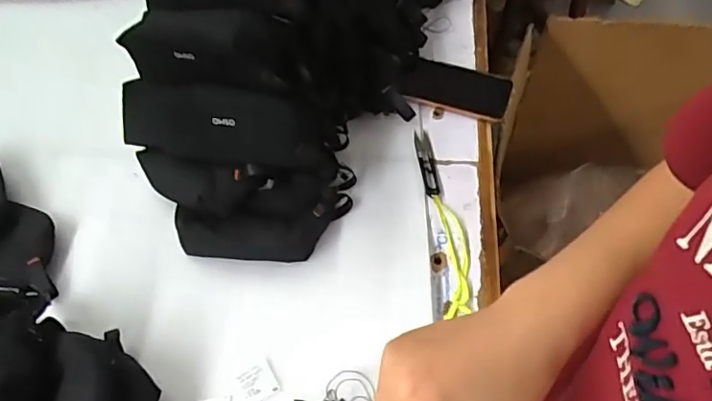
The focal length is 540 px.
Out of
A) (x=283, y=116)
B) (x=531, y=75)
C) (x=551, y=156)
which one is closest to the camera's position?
(x=283, y=116)

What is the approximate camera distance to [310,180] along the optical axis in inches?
24.85

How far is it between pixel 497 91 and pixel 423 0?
187 millimetres

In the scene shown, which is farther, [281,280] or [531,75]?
[531,75]

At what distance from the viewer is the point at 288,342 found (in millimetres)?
598

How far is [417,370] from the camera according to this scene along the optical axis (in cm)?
25.1

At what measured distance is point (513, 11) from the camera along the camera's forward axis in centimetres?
151.1

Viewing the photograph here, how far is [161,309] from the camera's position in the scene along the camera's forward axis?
628 mm

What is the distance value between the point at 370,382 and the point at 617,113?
2.951 ft

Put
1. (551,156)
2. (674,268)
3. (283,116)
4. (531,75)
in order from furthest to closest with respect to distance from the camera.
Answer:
1. (551,156)
2. (531,75)
3. (283,116)
4. (674,268)

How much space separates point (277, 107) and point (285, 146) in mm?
47

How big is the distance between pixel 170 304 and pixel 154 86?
25.6 cm

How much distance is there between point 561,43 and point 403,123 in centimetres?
52.2

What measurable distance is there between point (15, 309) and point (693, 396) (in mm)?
564

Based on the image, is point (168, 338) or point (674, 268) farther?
point (168, 338)

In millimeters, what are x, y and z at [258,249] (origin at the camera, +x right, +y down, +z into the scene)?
(-112, 57, 617)

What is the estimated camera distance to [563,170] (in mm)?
1276

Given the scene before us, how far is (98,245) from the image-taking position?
67.9cm

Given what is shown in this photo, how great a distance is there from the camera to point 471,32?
809 mm

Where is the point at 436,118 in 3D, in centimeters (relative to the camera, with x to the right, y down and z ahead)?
(11.0, -11.2, 73.6)

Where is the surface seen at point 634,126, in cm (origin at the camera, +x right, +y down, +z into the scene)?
(61.3, -16.4, 118.3)

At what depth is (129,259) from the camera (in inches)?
26.22

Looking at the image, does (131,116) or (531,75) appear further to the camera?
(531,75)
